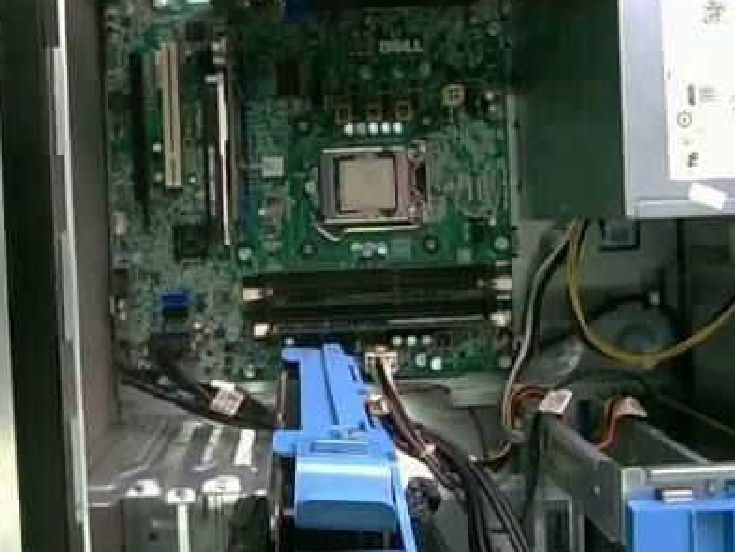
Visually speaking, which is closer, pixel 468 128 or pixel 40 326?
pixel 40 326

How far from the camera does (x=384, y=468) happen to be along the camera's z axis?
139 millimetres

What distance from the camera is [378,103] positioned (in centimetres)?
44.7

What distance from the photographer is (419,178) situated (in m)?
0.45

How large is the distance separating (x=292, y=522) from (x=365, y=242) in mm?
324

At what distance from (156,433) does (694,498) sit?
0.878 feet

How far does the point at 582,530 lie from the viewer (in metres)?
0.37

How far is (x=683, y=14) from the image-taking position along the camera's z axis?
0.32 m

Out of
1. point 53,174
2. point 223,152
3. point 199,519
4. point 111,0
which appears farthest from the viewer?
point 111,0

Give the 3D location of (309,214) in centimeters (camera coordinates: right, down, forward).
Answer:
(-3.6, -3.8, 44.8)

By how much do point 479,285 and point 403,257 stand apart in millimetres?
49

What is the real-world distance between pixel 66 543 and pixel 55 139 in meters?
0.17

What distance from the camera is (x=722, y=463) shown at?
331 millimetres

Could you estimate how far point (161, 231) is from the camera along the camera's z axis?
440 mm

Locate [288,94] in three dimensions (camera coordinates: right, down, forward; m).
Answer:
(-0.048, -0.110, 0.441)

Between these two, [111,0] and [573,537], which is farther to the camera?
[111,0]

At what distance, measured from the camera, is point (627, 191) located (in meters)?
0.32

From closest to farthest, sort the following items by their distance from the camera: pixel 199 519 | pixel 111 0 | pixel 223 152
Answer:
pixel 199 519
pixel 223 152
pixel 111 0

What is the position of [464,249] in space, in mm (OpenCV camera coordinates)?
(58, -16, 461)

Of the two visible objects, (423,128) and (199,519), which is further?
(423,128)

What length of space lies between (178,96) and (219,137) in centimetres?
7.5

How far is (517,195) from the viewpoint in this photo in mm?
469

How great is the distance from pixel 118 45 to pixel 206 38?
54 millimetres
